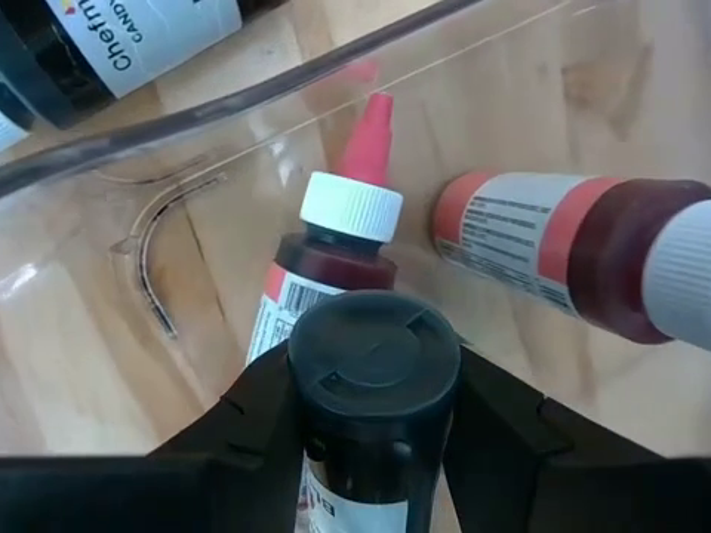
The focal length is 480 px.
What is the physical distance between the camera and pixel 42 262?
0.13 m

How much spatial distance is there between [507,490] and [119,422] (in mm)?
129

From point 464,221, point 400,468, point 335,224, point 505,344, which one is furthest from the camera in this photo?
point 505,344

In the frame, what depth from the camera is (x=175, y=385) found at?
15.3 cm

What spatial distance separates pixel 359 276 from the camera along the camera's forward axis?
0.13 m

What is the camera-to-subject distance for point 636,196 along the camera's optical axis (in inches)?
4.12

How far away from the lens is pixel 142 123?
134mm

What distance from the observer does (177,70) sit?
5.25 inches

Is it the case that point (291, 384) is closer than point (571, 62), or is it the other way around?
point (291, 384)

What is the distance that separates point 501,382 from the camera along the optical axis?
3.22 inches

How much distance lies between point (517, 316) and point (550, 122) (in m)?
0.07

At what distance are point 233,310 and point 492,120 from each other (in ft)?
0.36

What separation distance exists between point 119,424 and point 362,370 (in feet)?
0.36

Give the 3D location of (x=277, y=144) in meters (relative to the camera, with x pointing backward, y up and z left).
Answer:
(-0.147, 0.038, 0.024)

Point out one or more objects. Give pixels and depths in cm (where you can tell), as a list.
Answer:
- clear glass dish (28,282)
- small dark-capped plastic bottle (375,372): 8.1 cm
- broad white-capped red bottle (619,258): 10.2 cm
- red-tipped white-capped bottle (331,258): 12.6 cm

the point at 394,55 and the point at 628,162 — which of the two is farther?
the point at 628,162

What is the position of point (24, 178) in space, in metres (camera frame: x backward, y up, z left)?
(-0.127, 0.024, 0.092)

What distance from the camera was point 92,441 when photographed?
14.9 cm
